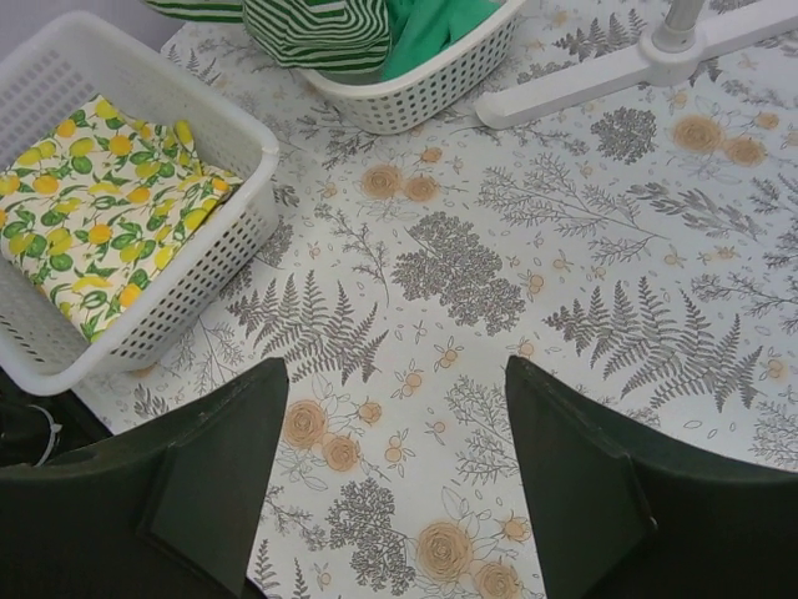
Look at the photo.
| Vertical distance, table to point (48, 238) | 2.7 in |
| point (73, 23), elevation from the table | 4.0 in |
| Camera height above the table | 15.5 in |
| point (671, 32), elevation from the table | 1.7 in |
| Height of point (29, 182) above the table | 2.8 in |
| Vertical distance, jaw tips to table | 9.9 in |
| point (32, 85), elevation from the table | 3.2 in |
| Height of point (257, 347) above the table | 0.0 in |
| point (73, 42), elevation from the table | 3.5 in |
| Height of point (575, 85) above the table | 0.7 in |
